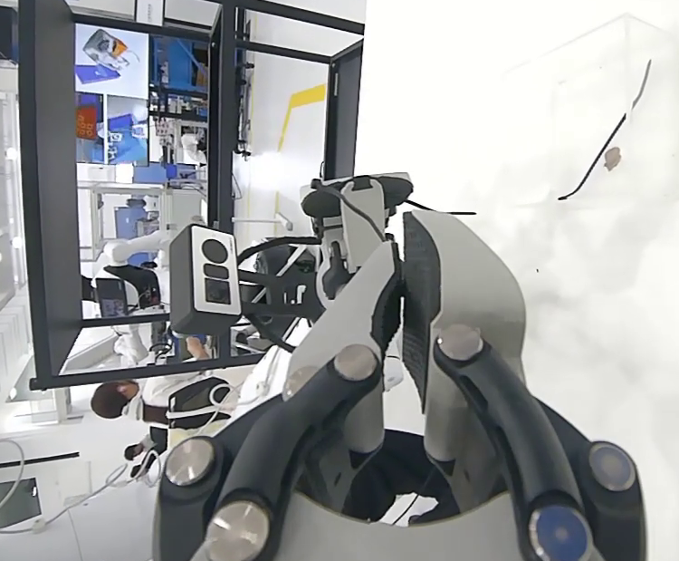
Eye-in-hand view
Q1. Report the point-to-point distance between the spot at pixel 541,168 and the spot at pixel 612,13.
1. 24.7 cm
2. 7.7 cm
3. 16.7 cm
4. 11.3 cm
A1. 4.

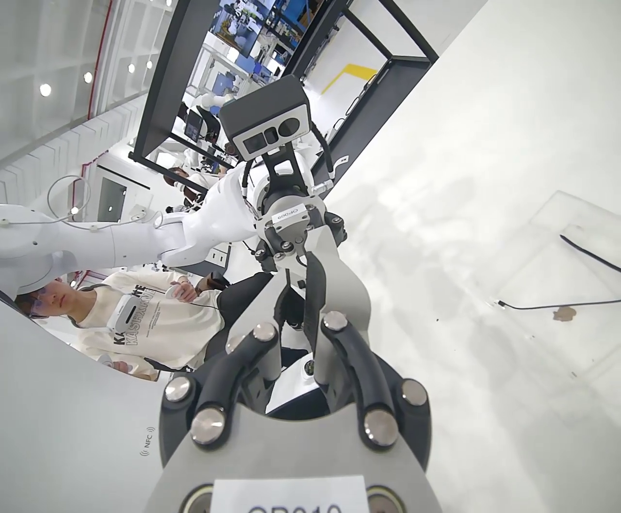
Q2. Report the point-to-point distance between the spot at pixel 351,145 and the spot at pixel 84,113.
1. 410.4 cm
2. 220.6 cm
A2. 1.

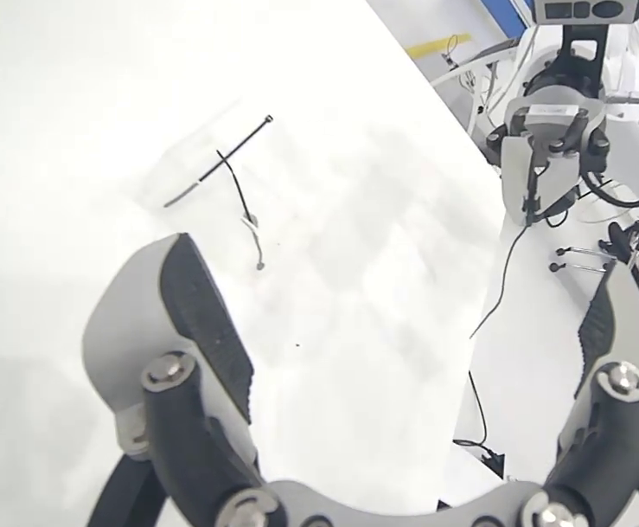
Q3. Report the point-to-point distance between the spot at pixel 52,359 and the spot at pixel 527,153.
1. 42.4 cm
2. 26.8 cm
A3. 2.

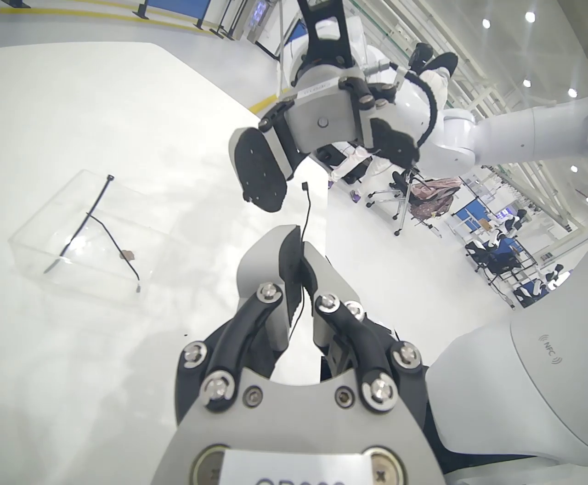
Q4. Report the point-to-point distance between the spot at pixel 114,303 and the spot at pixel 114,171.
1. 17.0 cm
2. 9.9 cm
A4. 1.

